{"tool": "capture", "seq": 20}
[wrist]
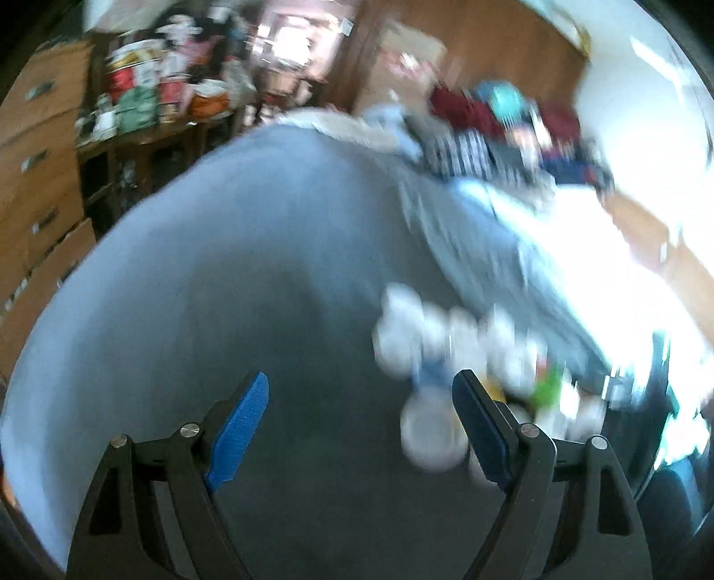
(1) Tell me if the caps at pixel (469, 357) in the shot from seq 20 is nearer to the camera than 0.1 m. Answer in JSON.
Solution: {"answer": false}
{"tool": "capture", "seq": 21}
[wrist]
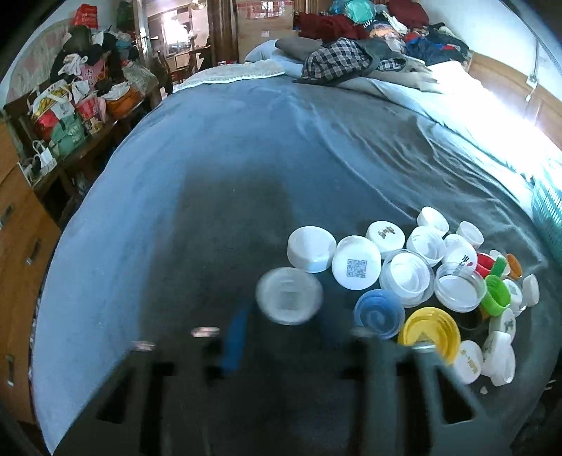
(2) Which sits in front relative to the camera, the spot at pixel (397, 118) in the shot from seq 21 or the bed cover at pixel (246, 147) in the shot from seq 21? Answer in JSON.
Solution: {"answer": "bed cover at pixel (246, 147) in the shot from seq 21"}
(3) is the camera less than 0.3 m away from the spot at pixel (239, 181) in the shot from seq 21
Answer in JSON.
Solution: {"answer": true}
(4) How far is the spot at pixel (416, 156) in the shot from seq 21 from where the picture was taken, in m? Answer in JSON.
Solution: {"answer_m": 0.264}
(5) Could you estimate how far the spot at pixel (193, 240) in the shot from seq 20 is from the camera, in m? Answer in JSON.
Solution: {"answer_m": 0.197}
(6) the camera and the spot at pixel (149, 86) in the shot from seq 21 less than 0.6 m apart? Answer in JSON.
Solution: {"answer": false}
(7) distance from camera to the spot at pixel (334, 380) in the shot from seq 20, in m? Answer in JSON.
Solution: {"answer_m": 0.152}
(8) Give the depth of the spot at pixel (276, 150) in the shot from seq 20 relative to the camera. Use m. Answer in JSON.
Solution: {"answer_m": 0.425}
